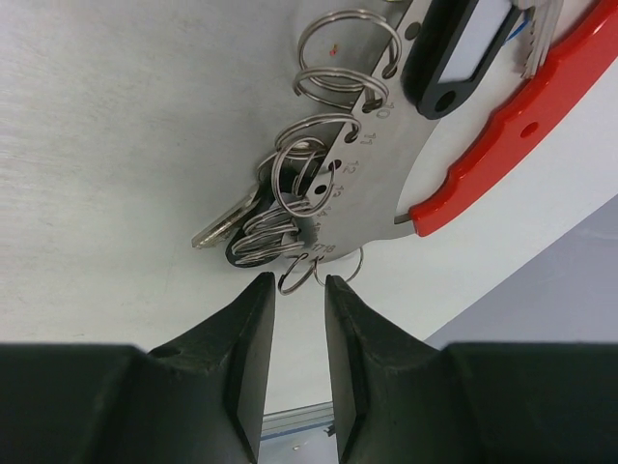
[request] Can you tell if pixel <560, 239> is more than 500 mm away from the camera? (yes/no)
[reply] No
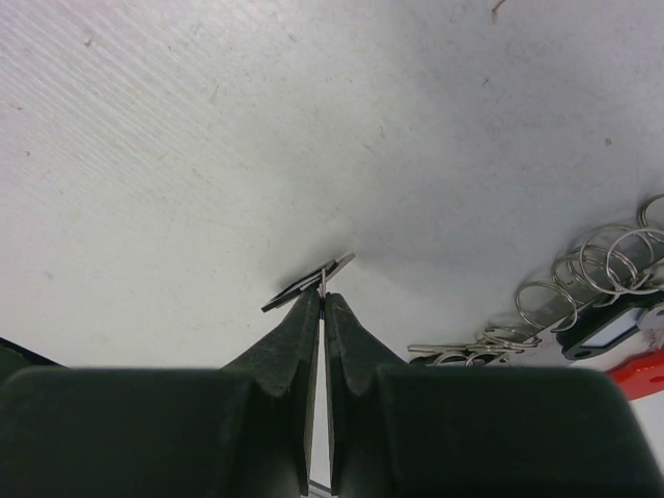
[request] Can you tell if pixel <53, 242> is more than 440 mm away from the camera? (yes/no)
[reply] No
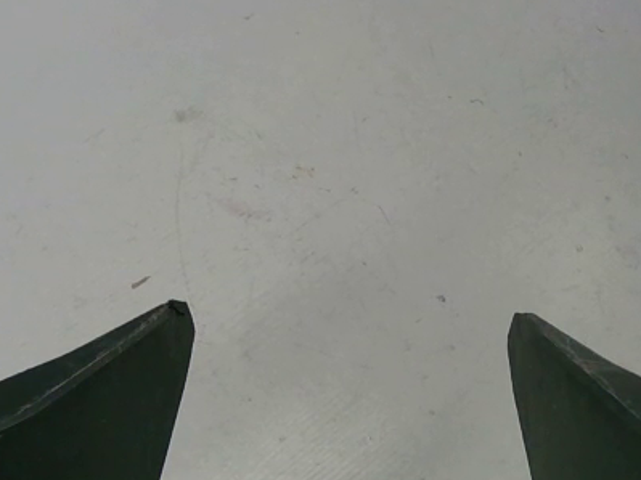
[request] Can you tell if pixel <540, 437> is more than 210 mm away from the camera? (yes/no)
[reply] No
